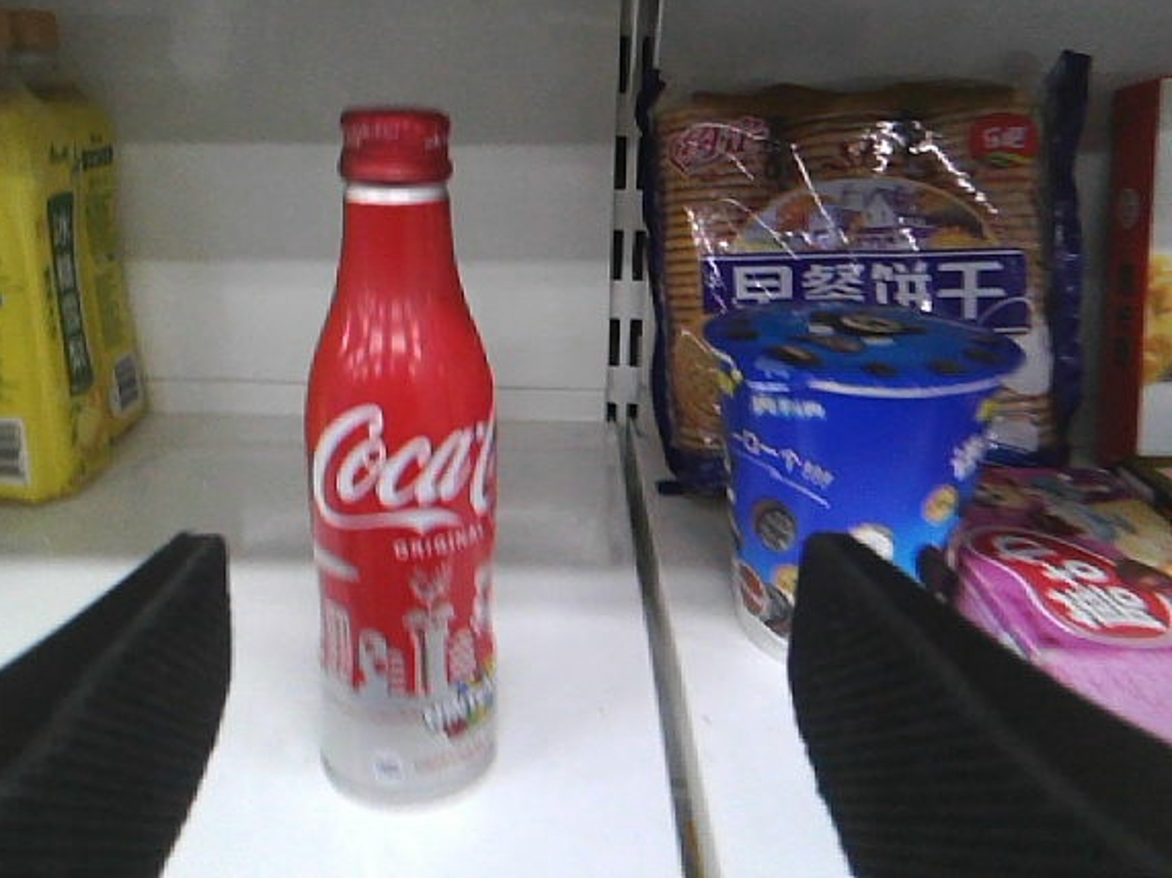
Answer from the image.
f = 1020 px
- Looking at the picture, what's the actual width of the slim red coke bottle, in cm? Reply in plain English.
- About 5 cm across.
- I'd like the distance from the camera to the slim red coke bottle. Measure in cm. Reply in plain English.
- It's roughly 25 cm from the lens.
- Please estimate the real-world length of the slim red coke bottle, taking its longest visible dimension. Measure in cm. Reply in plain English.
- 18 cm, roughly.
